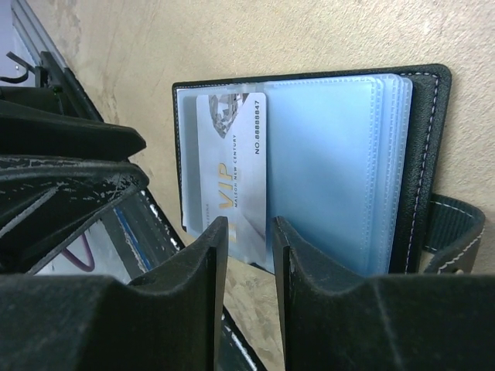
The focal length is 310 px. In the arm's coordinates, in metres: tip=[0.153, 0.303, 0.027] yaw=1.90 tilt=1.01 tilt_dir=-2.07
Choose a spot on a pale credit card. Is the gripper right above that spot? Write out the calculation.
Pale credit card: pixel (230, 119)
Going straight down, the gripper lands at: (259, 219)
Gap right in the picture ≈ -0.017 m
Gap up in the picture ≈ 0.049 m
Picture right, in the arm's axes = (cos(yaw), sin(yaw)) = (cos(1.90), sin(1.90)) = (-0.323, 0.946)
Picture up, in the arm's axes = (-sin(yaw), cos(yaw)) = (-0.946, -0.323)
Move = gap right × picture right + gap up × picture up = -0.017 × (-0.323, 0.946) + 0.049 × (-0.946, -0.323) = (-0.041, -0.032) m
Goal = tip + move = (0.153, 0.303) + (-0.041, -0.032) = (0.112, 0.271) m
Length of the move = √((-0.041)² + (-0.032)²) = 0.052 m
Lined up (within 0.02 m)? 0.052 ≥ 0.02, so no
